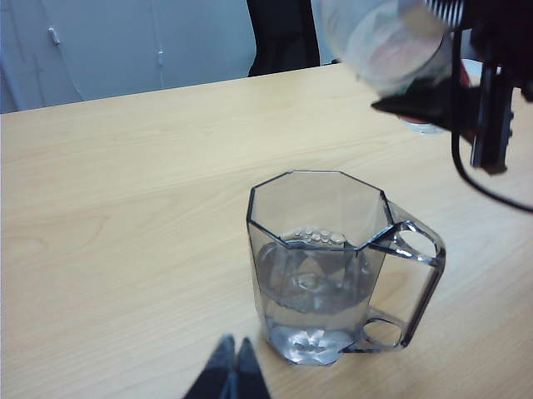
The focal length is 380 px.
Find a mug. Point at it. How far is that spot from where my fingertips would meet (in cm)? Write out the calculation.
Where the fingertips would meet: at (236, 351), depth: about 9.5 cm
Mug: at (333, 266), depth: about 18.6 cm
Forward = object depth - fingertip depth = 18.6 - 9.5 = 9.1 cm
Right of the fingertips: about 3.9 cm
Down from the fingertips: about -0.5 cm
Straight-line distance = sqrt(forward^2 + right^2 + down^2) = sqrt(9.1^2 + 3.9^2 + (-0.5)^2) = 9.9 cm
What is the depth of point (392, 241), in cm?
19.2
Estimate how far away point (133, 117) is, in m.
0.59
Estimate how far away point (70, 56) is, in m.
1.62
